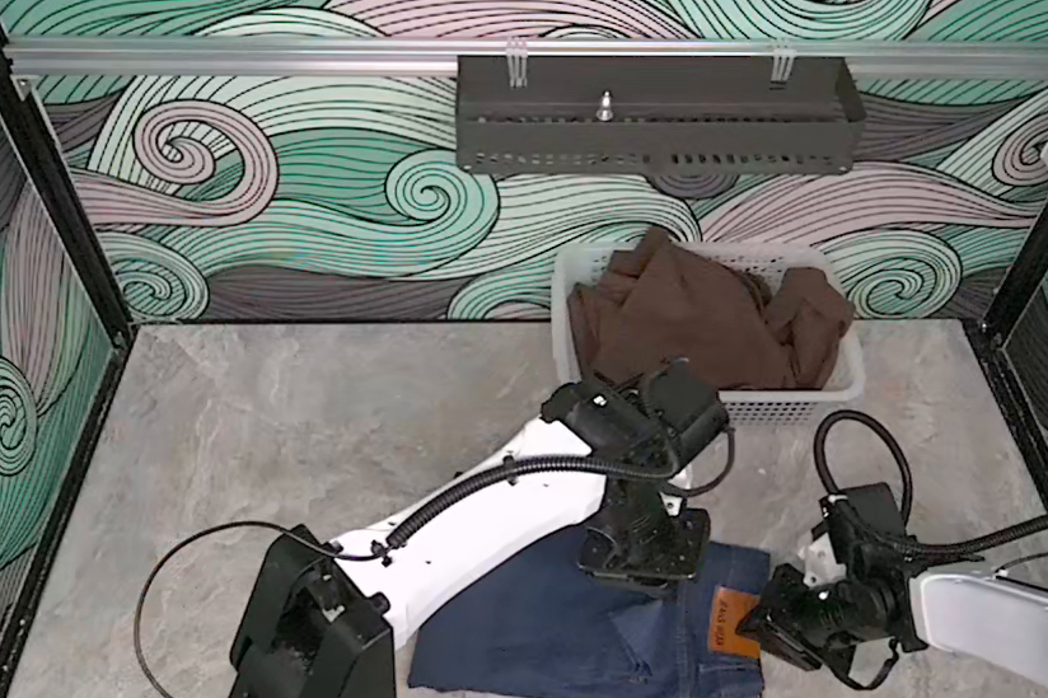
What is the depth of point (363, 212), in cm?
117.2
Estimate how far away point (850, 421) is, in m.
0.92
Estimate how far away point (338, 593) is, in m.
0.55
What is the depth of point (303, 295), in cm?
125.4
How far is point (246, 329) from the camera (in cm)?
125.7
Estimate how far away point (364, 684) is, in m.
0.51
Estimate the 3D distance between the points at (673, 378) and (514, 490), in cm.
19.3
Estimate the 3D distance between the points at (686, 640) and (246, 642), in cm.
50.9
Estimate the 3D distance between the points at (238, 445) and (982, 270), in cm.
99.8
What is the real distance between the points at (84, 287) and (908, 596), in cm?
103.9
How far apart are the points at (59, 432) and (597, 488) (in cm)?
81.9
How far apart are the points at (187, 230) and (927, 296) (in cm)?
99.3
